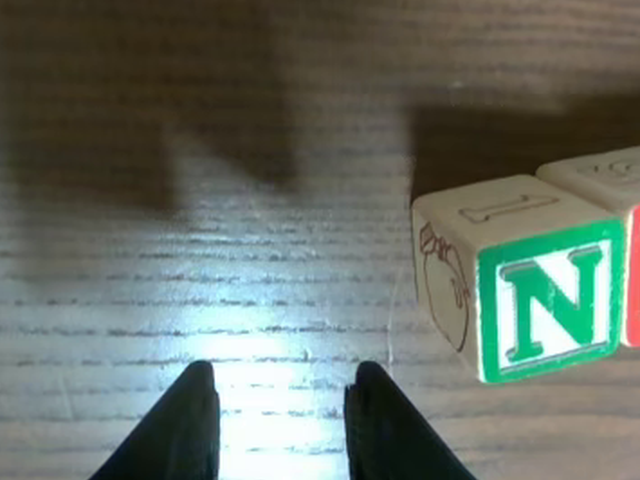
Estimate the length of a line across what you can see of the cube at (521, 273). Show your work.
True size ~ 4.0 cm
Endpoints: (506, 180), (538, 374)
Size in pixels = sqrt((538 - 506)**2 + (374 - 180)**2) = 197 px
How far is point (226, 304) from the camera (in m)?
0.128
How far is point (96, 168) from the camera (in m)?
0.116
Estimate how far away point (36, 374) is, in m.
0.125
